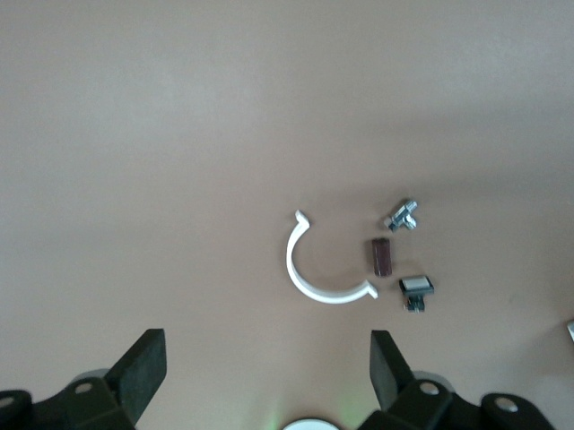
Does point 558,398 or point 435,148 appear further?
point 558,398

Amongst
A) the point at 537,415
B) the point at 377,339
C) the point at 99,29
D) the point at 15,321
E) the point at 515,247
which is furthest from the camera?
the point at 15,321

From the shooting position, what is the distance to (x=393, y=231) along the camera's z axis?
570 millimetres

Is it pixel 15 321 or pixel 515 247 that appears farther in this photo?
pixel 15 321

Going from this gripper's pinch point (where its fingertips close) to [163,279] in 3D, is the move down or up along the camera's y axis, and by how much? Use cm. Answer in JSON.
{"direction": "down", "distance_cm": 4.6}

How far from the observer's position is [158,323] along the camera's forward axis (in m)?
0.653

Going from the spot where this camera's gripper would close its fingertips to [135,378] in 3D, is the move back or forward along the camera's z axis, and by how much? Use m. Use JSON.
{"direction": "back", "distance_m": 0.041}

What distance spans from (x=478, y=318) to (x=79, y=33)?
0.804 metres

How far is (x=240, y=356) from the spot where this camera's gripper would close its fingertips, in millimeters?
551

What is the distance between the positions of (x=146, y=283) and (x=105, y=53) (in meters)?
0.383

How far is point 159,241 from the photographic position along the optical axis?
0.603 metres

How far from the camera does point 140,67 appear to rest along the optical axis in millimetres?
520

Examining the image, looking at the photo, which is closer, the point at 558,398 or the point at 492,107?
the point at 492,107

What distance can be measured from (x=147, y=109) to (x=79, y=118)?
112 mm

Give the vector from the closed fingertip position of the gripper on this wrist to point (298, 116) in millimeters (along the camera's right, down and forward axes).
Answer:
(23, -220, 369)

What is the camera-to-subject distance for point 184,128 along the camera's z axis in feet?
1.785

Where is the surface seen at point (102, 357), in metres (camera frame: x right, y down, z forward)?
(-0.370, 0.275, 0.681)

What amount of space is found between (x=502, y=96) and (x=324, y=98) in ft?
0.872

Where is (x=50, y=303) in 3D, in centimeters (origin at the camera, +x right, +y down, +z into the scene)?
(-45.0, 15.9, 64.8)

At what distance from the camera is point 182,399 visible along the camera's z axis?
0.704 m

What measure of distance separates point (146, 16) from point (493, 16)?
494mm

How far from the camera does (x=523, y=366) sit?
65.2 centimetres

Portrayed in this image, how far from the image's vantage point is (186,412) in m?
0.714

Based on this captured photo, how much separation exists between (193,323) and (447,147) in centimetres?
53.9

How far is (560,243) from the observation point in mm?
578

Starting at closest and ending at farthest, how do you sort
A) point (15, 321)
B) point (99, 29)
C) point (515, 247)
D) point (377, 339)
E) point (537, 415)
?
point (537, 415) → point (377, 339) → point (99, 29) → point (515, 247) → point (15, 321)

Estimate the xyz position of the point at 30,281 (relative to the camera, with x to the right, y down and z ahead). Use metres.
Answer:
(-0.477, 0.116, 0.635)
